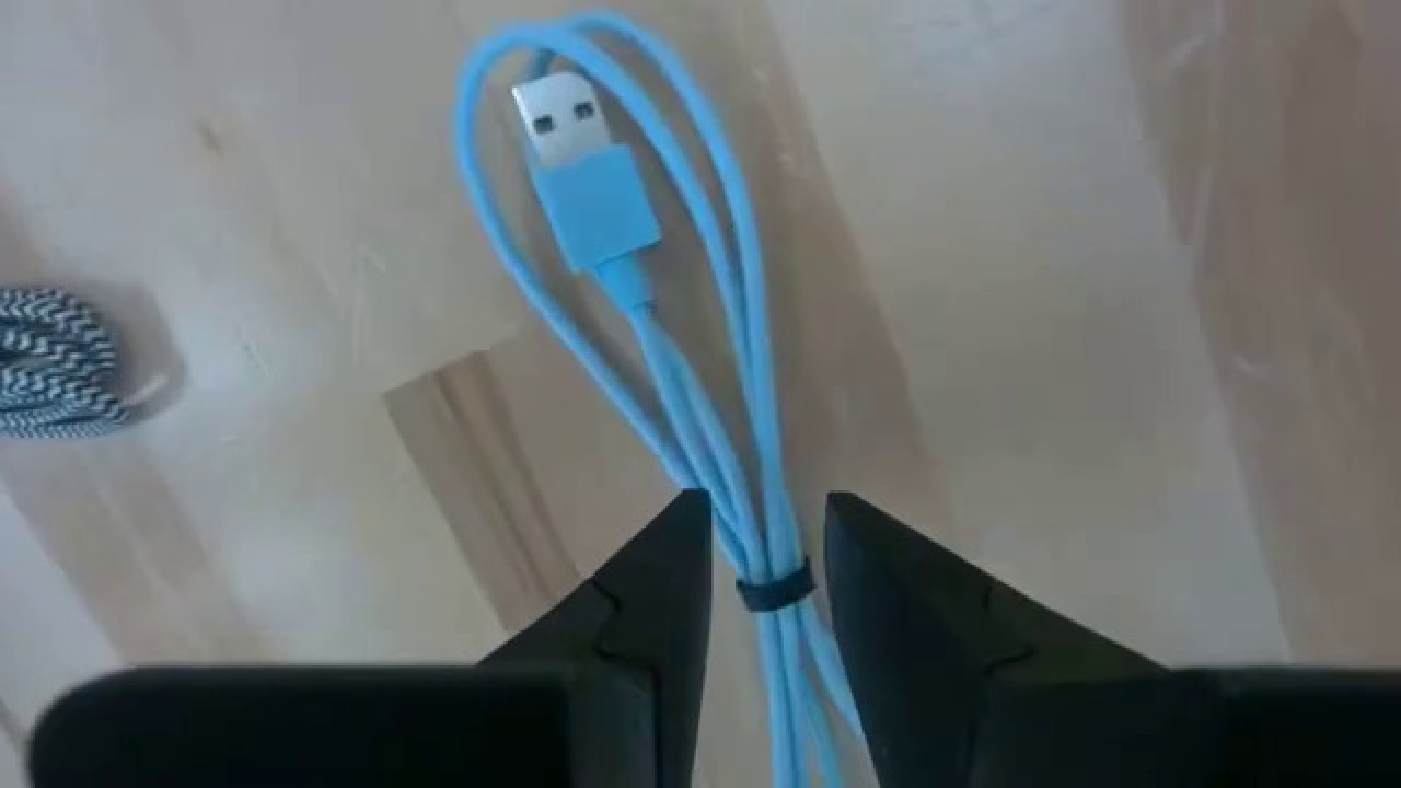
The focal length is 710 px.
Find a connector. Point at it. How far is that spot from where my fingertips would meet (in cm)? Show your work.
Where the fingertips would meet: at (770, 516), depth ≈ 10.9 cm
Connector: at (585, 176), depth ≈ 10.4 cm
Ahead = object depth − fingertip depth = 10.4 − 10.9 = -0.5 cm
Right of the fingertips ≈ -2.8 cm
Down from the fingertips ≈ -5.1 cm
Distance = √(ahead² + right² + down²) = √((-0.5)² + (-2.8)² + (-5.1)²) = 5.8 cm
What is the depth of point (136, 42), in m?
0.117
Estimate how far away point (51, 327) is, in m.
0.131
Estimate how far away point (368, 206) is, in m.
0.119
